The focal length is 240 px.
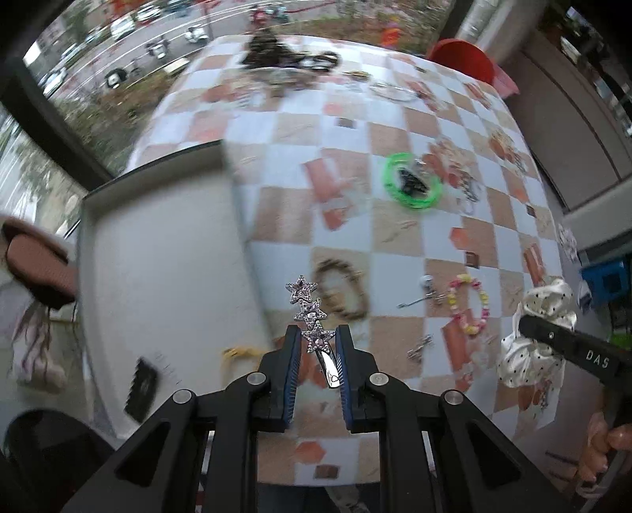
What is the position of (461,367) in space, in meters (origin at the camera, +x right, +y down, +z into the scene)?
(0.166, 0.114, 0.232)

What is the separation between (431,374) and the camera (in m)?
0.23

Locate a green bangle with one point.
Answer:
(413,186)

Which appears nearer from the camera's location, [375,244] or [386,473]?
[386,473]

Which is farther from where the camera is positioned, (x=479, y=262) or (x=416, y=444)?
(x=479, y=262)

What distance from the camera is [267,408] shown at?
0.221 feet

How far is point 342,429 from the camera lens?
0.21m

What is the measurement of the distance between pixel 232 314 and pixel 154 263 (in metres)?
0.11

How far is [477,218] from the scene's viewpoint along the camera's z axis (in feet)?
0.92

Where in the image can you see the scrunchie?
[533,347]

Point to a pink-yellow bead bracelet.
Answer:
[468,304]

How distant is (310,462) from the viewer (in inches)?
7.63

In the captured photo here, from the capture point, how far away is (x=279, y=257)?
240 millimetres

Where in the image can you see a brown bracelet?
[342,290]

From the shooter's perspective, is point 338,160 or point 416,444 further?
point 338,160

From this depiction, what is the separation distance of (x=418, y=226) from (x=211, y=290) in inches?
9.30

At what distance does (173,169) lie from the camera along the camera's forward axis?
0.23 metres

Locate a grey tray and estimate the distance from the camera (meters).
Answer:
(237, 190), 0.252 meters

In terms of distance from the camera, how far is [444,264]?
25.7 cm

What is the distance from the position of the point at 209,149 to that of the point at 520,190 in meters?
0.49

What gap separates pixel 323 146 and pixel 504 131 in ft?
1.39

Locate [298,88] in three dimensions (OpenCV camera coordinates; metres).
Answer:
(-0.031, -0.281, 0.302)
